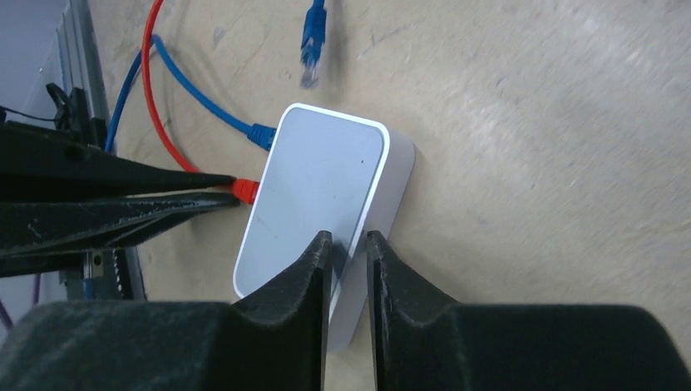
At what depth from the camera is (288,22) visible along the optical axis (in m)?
0.226

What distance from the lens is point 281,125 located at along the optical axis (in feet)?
0.597

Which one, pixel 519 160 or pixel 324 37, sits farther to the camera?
pixel 324 37

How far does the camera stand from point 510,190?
5.20 inches

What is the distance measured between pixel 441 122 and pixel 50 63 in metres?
0.688

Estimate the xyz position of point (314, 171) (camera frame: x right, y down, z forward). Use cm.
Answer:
(-1.4, -1.1, 16.3)

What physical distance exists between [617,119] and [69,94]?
61.0cm

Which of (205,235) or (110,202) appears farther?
(205,235)

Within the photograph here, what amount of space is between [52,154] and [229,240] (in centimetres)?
10.4

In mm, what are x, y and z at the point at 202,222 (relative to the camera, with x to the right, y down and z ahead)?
(-102, 19, 259)

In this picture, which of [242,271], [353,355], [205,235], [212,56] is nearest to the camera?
[353,355]

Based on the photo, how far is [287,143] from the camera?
178mm

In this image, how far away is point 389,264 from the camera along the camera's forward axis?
119mm

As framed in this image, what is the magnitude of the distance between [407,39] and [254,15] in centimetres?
13.3

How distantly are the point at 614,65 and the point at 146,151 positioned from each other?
0.346 meters

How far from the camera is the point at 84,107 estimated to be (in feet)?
1.448

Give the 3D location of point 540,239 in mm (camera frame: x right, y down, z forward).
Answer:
(68, 15, 124)

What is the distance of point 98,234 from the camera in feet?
0.566

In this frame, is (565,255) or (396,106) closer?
(565,255)

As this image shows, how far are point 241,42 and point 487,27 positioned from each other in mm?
176

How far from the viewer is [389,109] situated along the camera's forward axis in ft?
0.559

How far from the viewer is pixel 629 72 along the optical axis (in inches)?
4.49

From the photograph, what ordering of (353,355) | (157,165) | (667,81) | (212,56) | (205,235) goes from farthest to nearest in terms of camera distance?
(157,165)
(212,56)
(205,235)
(353,355)
(667,81)
